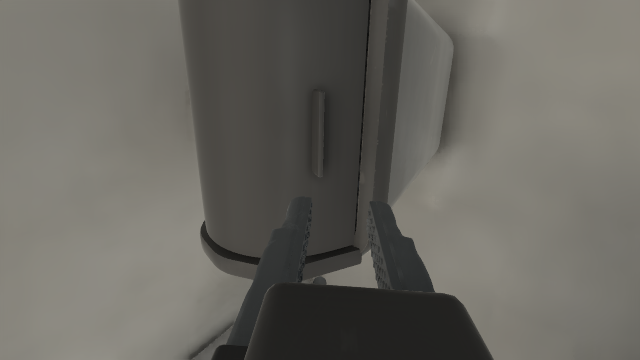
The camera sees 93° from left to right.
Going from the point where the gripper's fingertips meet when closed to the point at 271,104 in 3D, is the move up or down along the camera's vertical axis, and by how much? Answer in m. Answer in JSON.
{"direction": "up", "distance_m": 0.083}

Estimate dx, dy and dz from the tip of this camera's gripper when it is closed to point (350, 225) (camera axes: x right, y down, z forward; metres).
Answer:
(0.022, 0.031, 0.162)

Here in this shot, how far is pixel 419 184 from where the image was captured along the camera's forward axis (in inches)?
27.39

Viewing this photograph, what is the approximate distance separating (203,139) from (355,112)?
15.1cm

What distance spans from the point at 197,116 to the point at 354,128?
154 millimetres

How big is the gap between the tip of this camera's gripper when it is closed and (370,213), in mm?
19

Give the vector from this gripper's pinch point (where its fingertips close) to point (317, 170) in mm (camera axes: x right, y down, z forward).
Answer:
(-13, -26, 104)

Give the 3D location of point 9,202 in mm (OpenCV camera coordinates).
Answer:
(-367, 27, 360)

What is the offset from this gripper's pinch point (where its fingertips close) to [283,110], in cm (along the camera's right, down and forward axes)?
(-4.2, -7.8, 9.5)

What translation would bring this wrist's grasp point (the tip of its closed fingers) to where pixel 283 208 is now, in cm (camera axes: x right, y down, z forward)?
(-4.6, 1.0, 12.7)

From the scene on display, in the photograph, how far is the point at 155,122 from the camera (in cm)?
47.4

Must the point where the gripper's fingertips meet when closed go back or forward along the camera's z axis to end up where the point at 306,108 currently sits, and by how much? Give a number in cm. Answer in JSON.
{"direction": "forward", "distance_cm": 9.9}

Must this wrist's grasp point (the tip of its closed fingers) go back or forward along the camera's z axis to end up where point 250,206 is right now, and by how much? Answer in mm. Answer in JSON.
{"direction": "forward", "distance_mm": 128}

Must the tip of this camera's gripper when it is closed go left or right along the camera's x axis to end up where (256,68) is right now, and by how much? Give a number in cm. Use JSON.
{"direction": "left", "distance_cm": 6.3}

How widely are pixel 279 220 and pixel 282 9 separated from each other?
183 mm

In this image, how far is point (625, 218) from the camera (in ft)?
1.68

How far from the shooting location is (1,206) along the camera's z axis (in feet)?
1.16

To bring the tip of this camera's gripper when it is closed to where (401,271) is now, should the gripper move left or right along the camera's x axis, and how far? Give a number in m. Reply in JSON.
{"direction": "right", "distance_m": 0.017}

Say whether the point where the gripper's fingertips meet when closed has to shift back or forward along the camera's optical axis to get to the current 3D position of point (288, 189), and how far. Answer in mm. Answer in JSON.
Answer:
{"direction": "forward", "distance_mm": 121}

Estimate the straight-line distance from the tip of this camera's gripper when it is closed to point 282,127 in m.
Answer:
0.13
